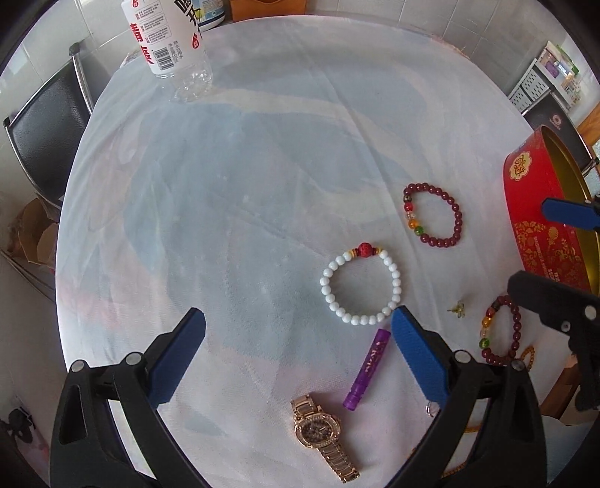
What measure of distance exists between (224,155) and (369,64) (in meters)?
0.252

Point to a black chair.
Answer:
(41, 138)

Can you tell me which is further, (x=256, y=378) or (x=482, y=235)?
(x=482, y=235)

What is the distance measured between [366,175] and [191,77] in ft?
0.813

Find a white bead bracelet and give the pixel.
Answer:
(360,287)

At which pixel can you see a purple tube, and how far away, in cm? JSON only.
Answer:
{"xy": [369, 370], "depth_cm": 12.8}

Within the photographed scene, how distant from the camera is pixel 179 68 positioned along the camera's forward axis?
0.155 meters

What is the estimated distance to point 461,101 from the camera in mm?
237

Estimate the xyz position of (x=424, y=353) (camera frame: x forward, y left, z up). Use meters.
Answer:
(0.074, -0.050, -0.042)

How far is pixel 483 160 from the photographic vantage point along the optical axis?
201 millimetres

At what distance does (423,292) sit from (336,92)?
220 mm

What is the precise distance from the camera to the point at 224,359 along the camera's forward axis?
5.27 inches

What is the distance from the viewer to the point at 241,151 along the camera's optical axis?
181 mm

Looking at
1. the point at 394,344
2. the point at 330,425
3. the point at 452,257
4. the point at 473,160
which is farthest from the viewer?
the point at 473,160

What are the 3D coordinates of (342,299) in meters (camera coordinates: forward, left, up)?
(0.149, -0.030, -0.036)

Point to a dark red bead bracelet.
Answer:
[435, 214]

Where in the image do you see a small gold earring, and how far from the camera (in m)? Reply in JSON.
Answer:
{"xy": [458, 310], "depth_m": 0.147}

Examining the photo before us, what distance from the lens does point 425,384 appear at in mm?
68

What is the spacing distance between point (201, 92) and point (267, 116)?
0.328ft

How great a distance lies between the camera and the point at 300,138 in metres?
0.188

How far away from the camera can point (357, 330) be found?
0.144 metres

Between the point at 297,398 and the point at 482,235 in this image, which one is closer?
the point at 297,398

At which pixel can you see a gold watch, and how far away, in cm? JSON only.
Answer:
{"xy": [321, 436], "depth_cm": 11.4}
